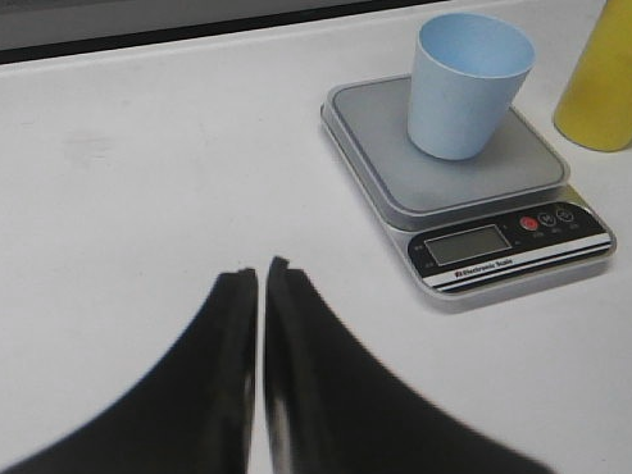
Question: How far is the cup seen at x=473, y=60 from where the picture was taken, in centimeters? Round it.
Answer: ~45 cm

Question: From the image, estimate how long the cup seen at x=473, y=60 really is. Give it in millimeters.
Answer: ~102 mm

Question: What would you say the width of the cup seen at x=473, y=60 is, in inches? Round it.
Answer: ~3 in

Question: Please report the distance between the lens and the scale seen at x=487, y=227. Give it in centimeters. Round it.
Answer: ~43 cm

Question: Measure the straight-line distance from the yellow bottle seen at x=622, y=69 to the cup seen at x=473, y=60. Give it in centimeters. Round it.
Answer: ~12 cm

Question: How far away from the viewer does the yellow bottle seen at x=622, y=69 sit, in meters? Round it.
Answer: ~0.47 m

